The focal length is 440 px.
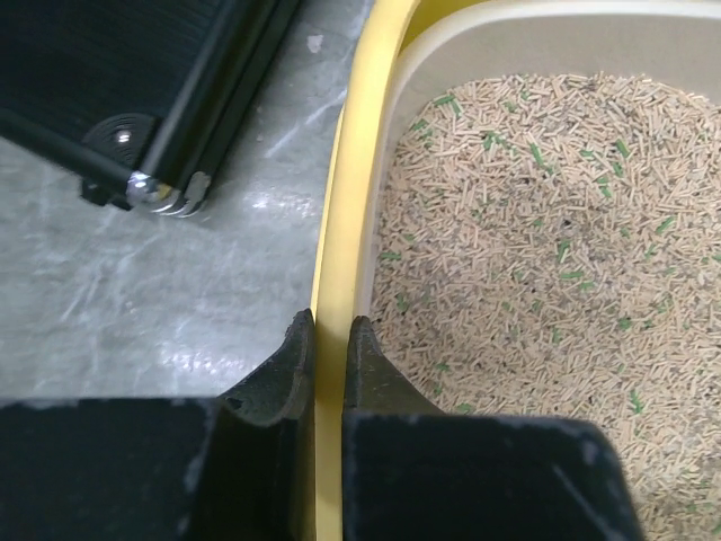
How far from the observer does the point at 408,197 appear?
8.53 inches

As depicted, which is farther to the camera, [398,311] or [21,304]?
[21,304]

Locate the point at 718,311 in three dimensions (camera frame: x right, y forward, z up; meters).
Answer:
(0.204, 0.248, -0.022)

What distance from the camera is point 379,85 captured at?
0.141 meters

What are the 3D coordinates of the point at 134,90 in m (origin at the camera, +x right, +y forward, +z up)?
(-0.095, 0.186, 0.078)

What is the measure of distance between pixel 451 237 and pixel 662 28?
0.122 meters

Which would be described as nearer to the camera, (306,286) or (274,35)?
(274,35)

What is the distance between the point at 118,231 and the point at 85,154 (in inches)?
2.78

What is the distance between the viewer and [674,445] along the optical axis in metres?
0.253

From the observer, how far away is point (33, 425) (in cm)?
3.2

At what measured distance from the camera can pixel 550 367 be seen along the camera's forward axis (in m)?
0.242

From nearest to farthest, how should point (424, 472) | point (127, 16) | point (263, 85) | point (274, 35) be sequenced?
1. point (424, 472)
2. point (127, 16)
3. point (274, 35)
4. point (263, 85)

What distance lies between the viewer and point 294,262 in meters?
0.251

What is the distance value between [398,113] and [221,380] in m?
0.174

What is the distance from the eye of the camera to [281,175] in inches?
9.79

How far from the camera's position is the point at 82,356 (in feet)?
0.825

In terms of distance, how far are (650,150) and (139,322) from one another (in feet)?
0.959

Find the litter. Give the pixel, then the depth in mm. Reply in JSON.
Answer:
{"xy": [542, 249], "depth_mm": 233}
